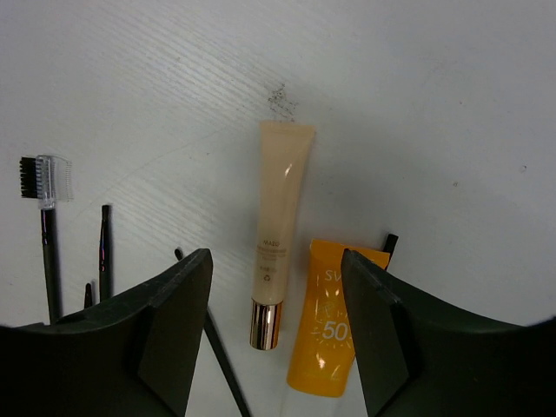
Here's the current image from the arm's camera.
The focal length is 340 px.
Q1. How far do you reckon the white-headed brush at (42,178) is from the surface at (470,34) (mm)?
A1. The estimated distance from the surface at (470,34) to the white-headed brush at (42,178) is 236mm.

Q2. Who's closer to the camera, the surface at (281,353) or the white-headed brush at (42,178)?
A2. When the surface at (281,353) and the white-headed brush at (42,178) are compared by distance to the camera, the closer is the white-headed brush at (42,178).

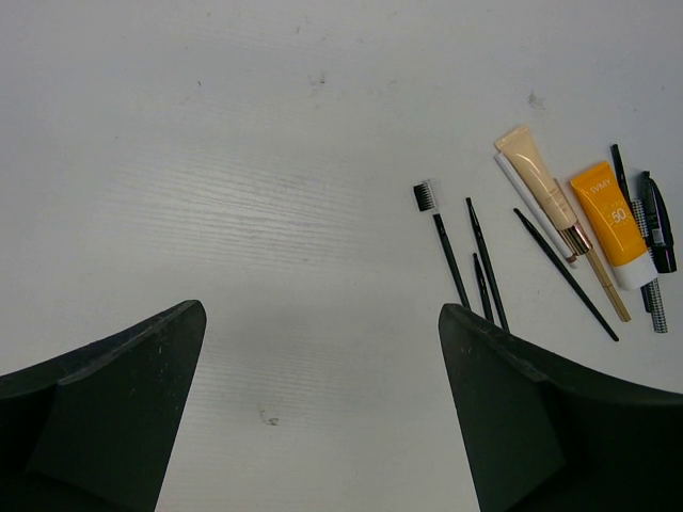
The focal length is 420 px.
Q3. How far do you reckon the spoolie brush at (446,245) is from the surface at (358,123) (mm)?
A3. The estimated distance from the surface at (358,123) to the spoolie brush at (446,245) is 125mm.

